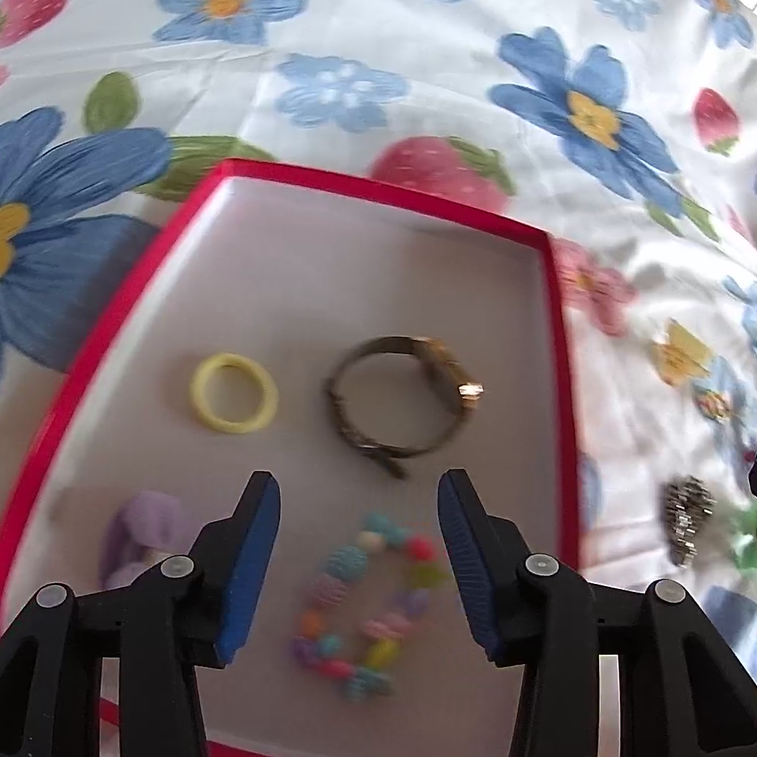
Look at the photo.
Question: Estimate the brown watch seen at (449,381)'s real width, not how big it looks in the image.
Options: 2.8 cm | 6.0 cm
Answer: 6.0 cm

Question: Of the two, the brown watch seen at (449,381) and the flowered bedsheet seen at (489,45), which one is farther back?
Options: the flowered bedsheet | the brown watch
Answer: the flowered bedsheet

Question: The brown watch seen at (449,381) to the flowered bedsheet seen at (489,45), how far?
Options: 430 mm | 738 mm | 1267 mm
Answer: 430 mm

